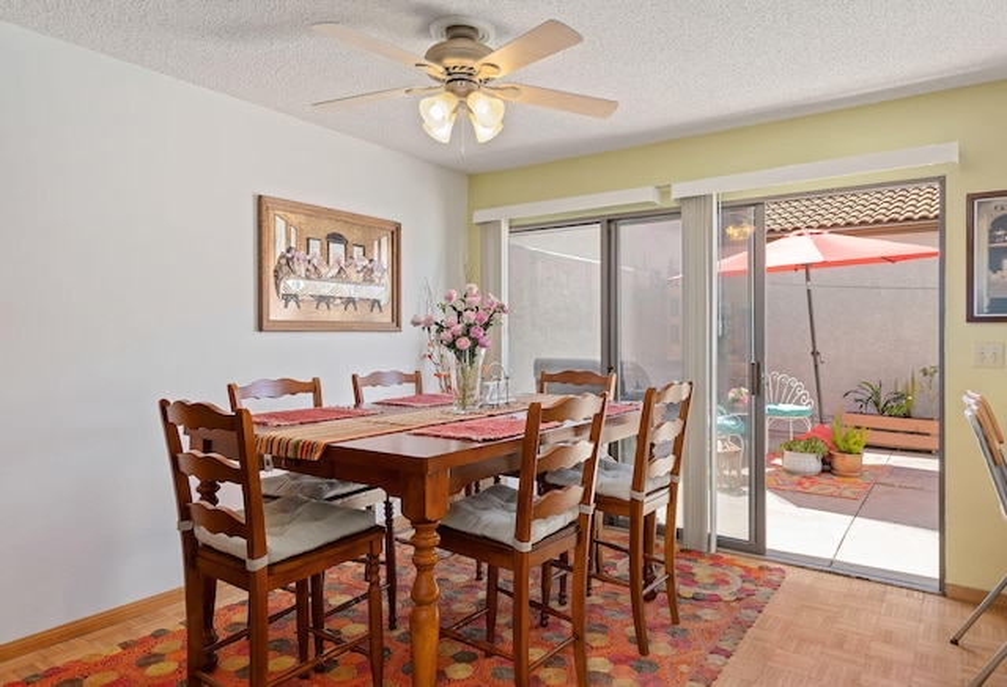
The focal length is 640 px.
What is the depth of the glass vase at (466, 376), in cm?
265.6
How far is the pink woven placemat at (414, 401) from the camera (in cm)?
294.5
